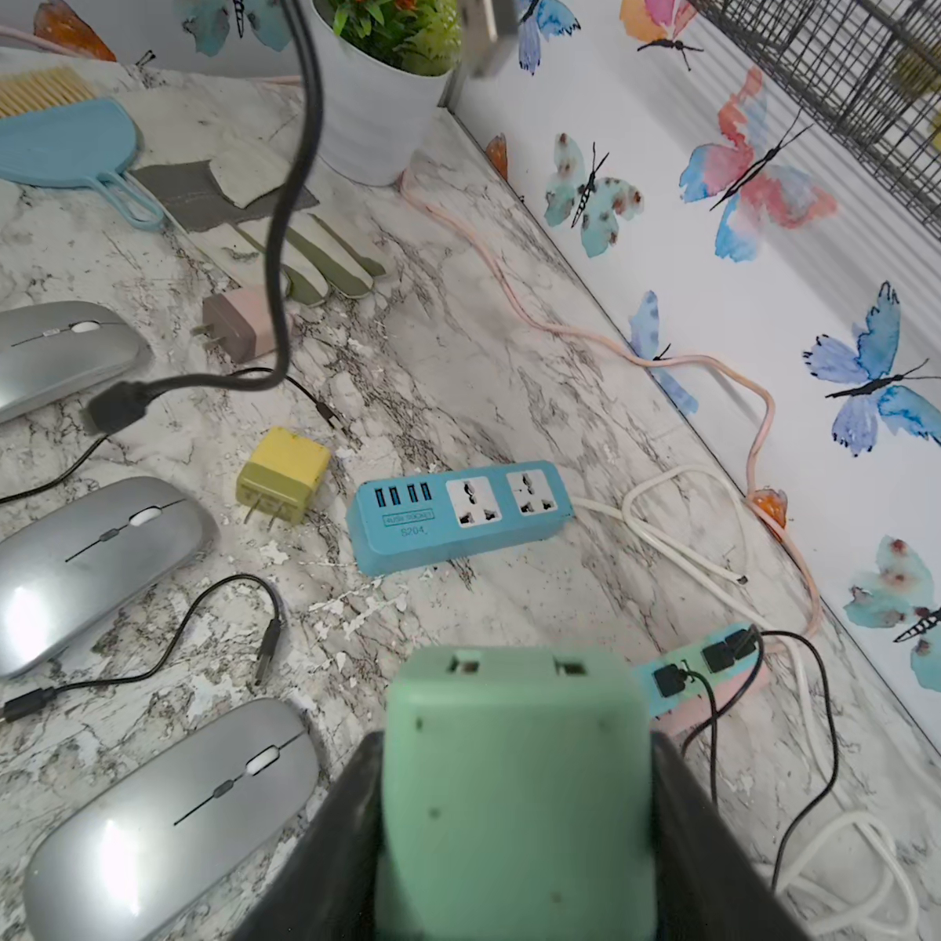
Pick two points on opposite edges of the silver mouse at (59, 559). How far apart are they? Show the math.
Real span ≈ 5.5 cm
Edge pixels: (33, 522), (100, 618)
Apparent span = √((100 − 33)² + (618 − 522)²) = 117 px
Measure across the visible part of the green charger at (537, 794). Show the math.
Real span ≈ 3.8 cm
Edge pixels: (382, 794), (651, 794)
Apparent span = 651 − 382 = 269 px
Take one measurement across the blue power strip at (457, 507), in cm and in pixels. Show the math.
Real span ≈ 5.5 cm
Edge pixels: (450, 471), (468, 555)
Apparent span = √((468 − 450)² + (555 − 471)²) = 86 px
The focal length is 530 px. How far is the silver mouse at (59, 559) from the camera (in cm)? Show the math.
Depth = focal length × real span ÷ apparent span = 530 × 5.5 ÷ 117 = 24.9 cm
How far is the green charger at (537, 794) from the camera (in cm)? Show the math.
Depth = focal length × real span ÷ apparent span = 530 × 3.8 ÷ 269 = 7.5 cm
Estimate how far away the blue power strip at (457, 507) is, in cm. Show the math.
Depth = focal length × real span ÷ apparent span = 530 × 5.5 ÷ 86 = 33.9 cm
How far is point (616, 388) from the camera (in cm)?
55.0
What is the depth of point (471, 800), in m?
0.074
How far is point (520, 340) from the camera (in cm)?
52.2
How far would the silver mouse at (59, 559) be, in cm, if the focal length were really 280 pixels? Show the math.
Depth = focal length × real span ÷ apparent span = 280 × 5.5 ÷ 117 = 13.2 cm
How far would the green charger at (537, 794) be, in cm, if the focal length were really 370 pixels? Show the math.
Depth = focal length × real span ÷ apparent span = 370 × 3.8 ÷ 269 = 5.2 cm
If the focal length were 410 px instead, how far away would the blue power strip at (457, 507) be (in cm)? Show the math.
Depth = focal length × real span ÷ apparent span = 410 × 5.5 ÷ 86 = 26.2 cm
